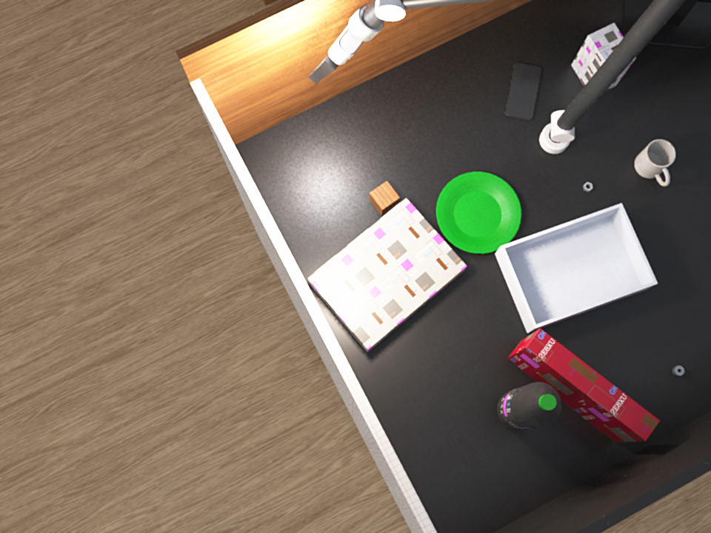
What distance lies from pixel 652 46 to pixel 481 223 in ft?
2.095

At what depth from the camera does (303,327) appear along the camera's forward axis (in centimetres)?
271.4

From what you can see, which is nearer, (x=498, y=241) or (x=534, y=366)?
(x=534, y=366)

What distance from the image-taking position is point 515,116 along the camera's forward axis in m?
2.015

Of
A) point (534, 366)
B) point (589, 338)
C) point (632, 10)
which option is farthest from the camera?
point (632, 10)

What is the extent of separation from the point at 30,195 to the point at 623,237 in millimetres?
1948

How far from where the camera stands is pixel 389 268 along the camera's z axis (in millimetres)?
1886

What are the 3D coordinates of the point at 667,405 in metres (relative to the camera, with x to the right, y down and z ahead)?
(0.707, 0.315, 1.873)

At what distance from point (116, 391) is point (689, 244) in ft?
5.826

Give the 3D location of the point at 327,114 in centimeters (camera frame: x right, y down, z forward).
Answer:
(-6.8, -37.2, 202.3)

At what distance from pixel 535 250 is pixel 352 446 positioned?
3.330ft

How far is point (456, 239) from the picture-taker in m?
1.940

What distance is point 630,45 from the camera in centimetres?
150.0

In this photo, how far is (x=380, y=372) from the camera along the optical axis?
1.887 metres

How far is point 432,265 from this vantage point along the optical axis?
6.194ft

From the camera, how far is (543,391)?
63.37 inches
